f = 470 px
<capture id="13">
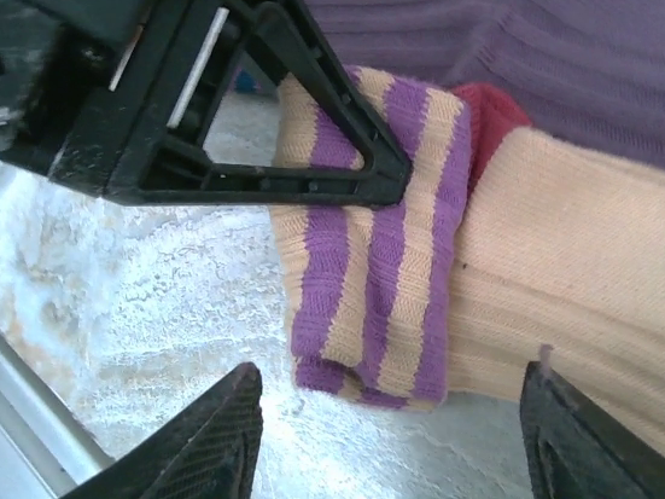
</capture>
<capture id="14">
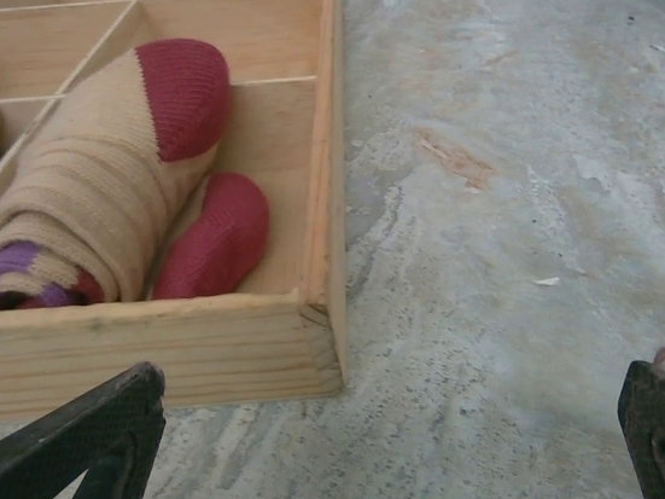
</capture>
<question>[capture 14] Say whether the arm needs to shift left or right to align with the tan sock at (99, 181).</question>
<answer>Left</answer>
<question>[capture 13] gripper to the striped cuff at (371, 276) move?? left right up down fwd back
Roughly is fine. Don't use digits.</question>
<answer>Left: one centimetre, up: zero centimetres and forward: four centimetres</answer>
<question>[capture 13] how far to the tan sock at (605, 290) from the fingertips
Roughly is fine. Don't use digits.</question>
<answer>Seven centimetres</answer>
